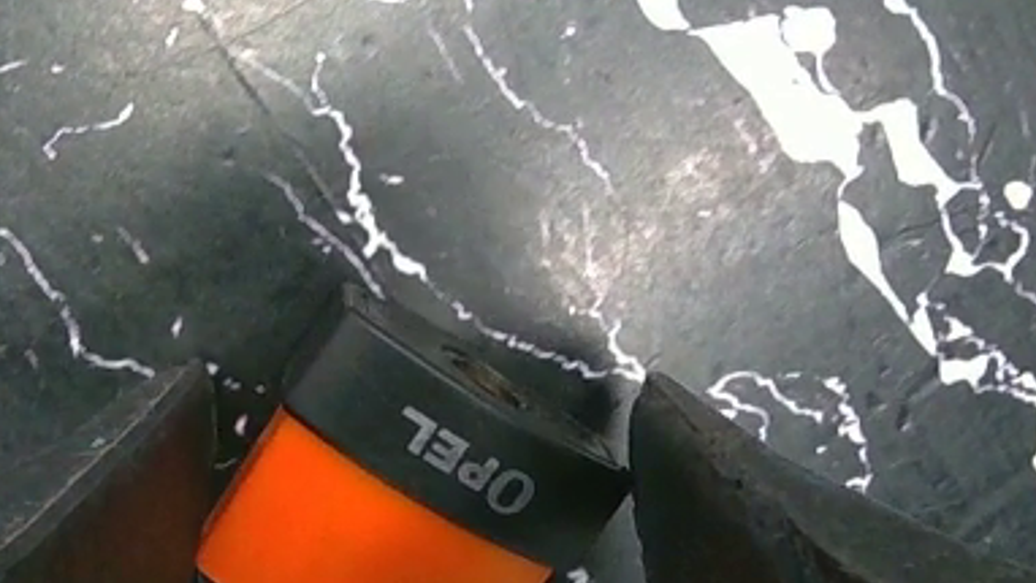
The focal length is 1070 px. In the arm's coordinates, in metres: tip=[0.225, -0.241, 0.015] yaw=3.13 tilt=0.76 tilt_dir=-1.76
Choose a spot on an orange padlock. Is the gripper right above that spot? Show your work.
Orange padlock: at (381, 551)
Where the gripper would land: (414, 394)
Offset right in the picture ~ -0.008 m
Offset up in the picture ~ -0.014 m
Picture right, in the arm's axes = (cos(yaw), sin(yaw)) = (cos(3.13), sin(3.13)) = (-1.000, 0.012)
Picture up, in the arm's axes = (-sin(yaw), cos(yaw)) = (-0.012, -1.000)
Move = offset right * picture right + offset up * picture up = -0.008 * (-1.000, 0.012) + (-0.014) * (-0.012, -1.000) = (0.008, 0.014) m
Target = tip + move = (0.225, -0.241) + (0.008, 0.014) = (0.233, -0.227) m
Length of the move = sqrt(0.008**2 + 0.014**2) = 0.016 m
Lined up (within 0.02 m)? 0.016 < 0.02, so yes
